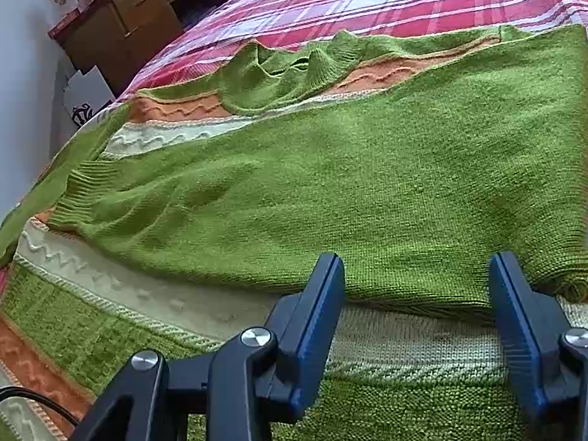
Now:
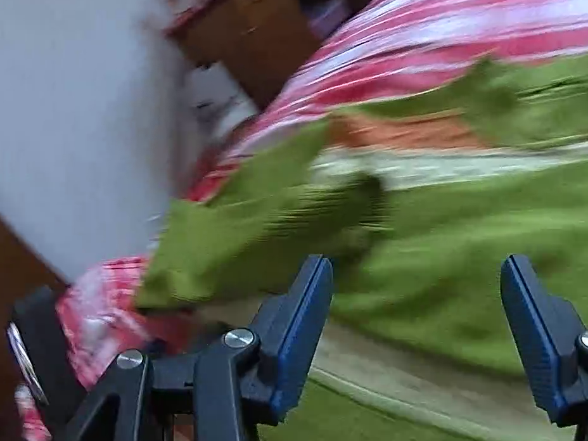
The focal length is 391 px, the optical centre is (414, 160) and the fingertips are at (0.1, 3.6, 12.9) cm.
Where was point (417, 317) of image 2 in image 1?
[130, 235]
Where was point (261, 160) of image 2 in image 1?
[81, 138]
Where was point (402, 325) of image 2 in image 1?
[119, 241]
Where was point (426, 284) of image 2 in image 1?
[134, 210]
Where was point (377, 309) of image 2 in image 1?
[107, 231]
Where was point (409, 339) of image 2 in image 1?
[121, 251]
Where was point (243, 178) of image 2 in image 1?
[65, 152]
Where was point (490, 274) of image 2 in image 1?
[176, 201]
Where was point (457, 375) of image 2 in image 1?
[141, 277]
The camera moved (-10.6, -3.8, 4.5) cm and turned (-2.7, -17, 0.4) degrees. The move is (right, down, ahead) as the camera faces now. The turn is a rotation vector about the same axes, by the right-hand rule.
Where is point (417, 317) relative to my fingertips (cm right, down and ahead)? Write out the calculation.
Match in image 1: (130, 235)
Lens distortion: too large to triangulate
Depth by eye ≈ 16.8 cm
Right of the camera ≈ 0.2 cm
Down from the camera ≈ 7.2 cm
Offset = (right, down, depth) - fingertips = (0.2, 7.2, 16.8) - (0.1, 3.6, 12.9) = (0.1, 3.6, 3.9) cm
Between the fingers? no
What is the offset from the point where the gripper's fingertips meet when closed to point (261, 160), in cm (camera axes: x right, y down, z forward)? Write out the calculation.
Match in image 1: (81, 138)
Lens distortion: too large to triangulate
Depth by eye ≈ 33.5 cm
Right of the camera ≈ -13.8 cm
Down from the camera ≈ 0.0 cm
Offset = (right, down, depth) - fingertips = (-13.8, 0.0, 33.5) - (0.1, 3.6, 12.9) = (-13.9, -3.6, 20.6) cm
Between the fingers? no
